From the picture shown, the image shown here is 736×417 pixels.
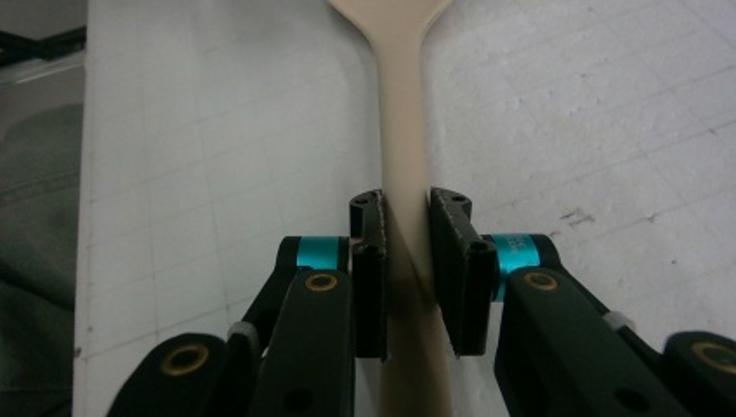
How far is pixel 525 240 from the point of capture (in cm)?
7.6

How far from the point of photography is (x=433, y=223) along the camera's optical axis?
9.5cm

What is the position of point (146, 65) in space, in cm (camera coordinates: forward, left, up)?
(17.5, 10.4, 6.6)

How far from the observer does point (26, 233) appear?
0.210m

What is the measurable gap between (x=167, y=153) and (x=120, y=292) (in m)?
0.055

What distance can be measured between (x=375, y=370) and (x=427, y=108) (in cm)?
9.3

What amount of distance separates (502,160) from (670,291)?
2.36 inches

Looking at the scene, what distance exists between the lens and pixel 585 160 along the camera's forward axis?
0.408 ft

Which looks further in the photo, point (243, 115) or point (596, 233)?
point (243, 115)

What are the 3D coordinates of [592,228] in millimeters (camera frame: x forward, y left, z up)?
(114, -68, -6)

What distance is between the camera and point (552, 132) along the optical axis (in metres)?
0.131

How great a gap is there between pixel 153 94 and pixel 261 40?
53 millimetres

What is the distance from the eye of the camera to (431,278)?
9.0 centimetres

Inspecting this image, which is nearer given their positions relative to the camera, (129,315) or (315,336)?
(315,336)

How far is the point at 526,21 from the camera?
0.155m

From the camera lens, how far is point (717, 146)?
0.395 feet

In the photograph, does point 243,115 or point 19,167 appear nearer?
point 243,115
